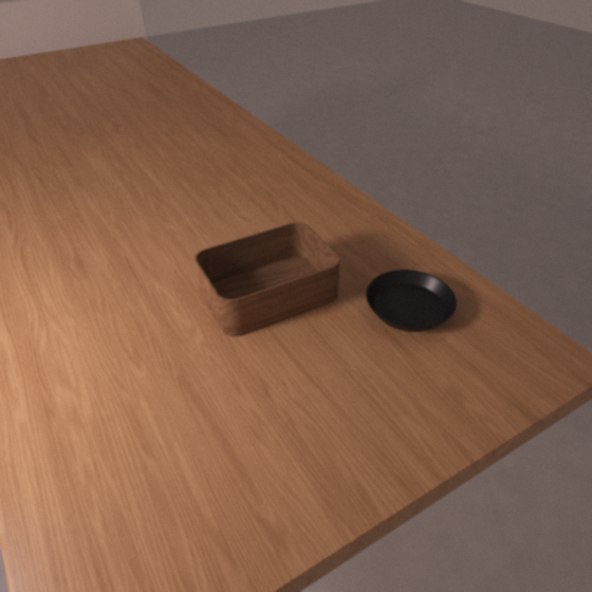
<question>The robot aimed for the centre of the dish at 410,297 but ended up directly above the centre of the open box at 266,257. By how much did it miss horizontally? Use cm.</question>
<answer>17.4</answer>
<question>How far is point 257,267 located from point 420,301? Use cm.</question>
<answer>21.6</answer>
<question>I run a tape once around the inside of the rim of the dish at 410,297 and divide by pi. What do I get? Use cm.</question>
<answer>10.3</answer>
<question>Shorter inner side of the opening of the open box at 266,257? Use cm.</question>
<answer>10.4</answer>
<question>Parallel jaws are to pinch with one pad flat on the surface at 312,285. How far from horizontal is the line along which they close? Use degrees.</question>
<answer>0</answer>
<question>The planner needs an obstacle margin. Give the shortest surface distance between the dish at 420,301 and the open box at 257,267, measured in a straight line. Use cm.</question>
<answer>3.5</answer>
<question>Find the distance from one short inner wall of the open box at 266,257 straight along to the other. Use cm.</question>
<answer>15.2</answer>
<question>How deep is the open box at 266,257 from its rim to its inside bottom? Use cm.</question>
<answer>5.3</answer>
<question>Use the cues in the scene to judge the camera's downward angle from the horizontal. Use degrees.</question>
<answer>41</answer>
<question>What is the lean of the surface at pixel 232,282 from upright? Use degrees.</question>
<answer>89</answer>
